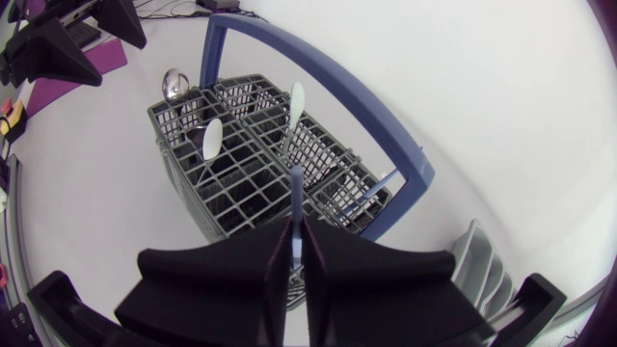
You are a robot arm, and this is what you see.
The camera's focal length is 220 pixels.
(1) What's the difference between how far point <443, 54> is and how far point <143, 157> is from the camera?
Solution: About 154 mm.
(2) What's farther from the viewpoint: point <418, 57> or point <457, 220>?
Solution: Point <418, 57>.
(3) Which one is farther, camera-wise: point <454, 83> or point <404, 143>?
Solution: Point <454, 83>.
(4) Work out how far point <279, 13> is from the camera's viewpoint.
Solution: About 705 mm.
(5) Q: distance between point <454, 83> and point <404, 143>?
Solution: About 525 mm.
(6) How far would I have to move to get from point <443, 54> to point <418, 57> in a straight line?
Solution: About 73 mm.
